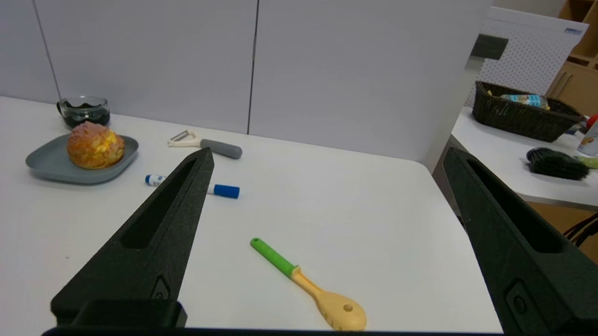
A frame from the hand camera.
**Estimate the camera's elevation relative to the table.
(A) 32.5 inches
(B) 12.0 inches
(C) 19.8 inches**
(B)

